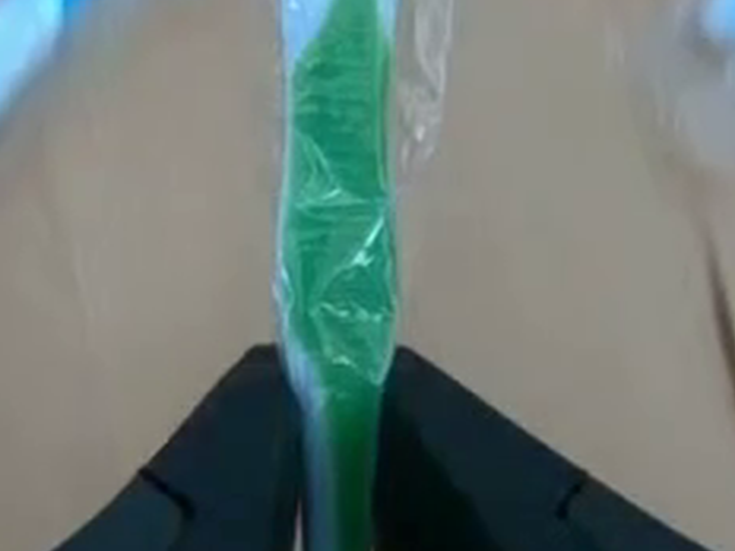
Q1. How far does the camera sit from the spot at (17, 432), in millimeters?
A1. The camera is 156mm from the spot at (17, 432).

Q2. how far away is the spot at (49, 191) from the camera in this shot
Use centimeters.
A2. Looks like 16.0cm.

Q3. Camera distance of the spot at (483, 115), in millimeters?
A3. Its depth is about 168mm.

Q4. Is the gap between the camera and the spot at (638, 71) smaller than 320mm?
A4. Yes.

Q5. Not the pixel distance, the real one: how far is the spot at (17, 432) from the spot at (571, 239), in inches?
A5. It comes to 3.6in.

